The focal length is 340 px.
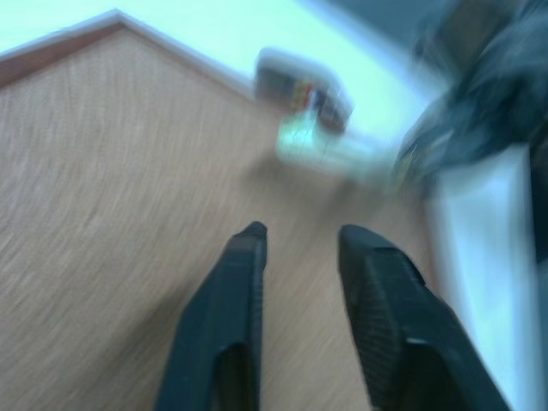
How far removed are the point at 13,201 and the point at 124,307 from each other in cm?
6.4

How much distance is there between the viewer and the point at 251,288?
68 millimetres

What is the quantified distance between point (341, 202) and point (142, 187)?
142mm

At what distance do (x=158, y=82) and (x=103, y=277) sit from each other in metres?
0.164

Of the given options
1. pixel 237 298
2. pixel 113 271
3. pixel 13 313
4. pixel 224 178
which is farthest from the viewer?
pixel 224 178

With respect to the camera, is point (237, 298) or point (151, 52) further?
point (151, 52)

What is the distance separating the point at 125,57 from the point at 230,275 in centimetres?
23.8

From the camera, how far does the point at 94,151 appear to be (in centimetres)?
17.5

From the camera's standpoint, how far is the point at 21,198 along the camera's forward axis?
0.140 meters

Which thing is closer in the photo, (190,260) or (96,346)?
(96,346)

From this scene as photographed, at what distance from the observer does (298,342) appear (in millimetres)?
159

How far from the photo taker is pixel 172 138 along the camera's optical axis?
214 mm

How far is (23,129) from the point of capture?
0.164 meters

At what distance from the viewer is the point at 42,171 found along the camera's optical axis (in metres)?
0.153

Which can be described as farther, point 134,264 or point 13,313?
point 134,264

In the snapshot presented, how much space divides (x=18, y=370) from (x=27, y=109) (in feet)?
0.430

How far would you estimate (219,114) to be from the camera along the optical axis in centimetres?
25.7

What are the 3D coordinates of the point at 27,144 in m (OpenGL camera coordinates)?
(-0.116, 0.029, -0.159)

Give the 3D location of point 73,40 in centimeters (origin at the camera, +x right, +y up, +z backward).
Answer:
(-13.8, 11.4, -23.3)

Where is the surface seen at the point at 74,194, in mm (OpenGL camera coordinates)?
(-90, 5, -153)

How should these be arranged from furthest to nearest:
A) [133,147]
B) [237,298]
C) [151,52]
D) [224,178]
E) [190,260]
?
[151,52] → [224,178] → [133,147] → [190,260] → [237,298]

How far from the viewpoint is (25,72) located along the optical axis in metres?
0.189

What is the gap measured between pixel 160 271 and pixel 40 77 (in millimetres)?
139
